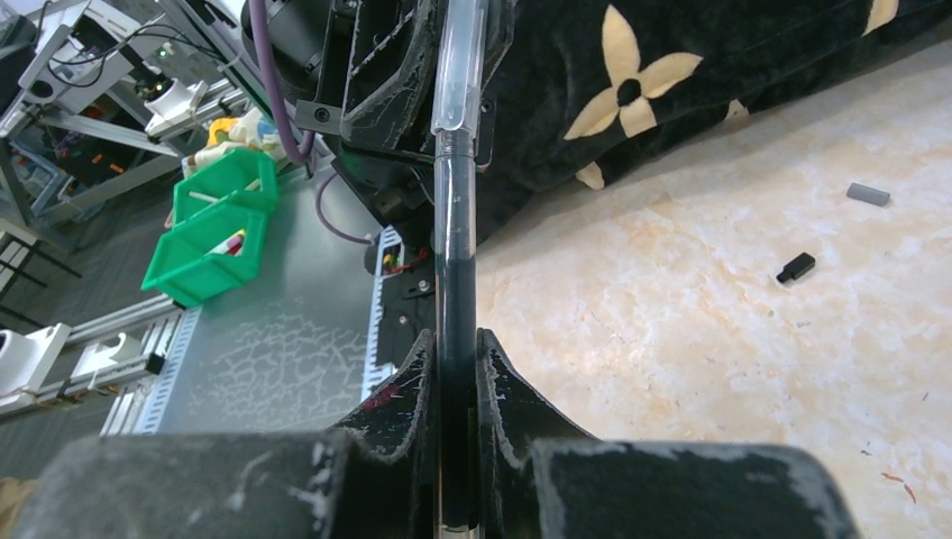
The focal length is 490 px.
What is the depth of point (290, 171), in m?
0.93
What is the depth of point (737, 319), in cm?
44.0
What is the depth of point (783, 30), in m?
0.46
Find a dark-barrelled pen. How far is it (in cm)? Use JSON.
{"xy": [454, 281], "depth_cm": 11.0}
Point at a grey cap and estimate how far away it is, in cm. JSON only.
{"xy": [867, 193], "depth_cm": 44.8}
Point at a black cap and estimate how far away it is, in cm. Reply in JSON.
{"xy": [795, 267], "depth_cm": 43.6}
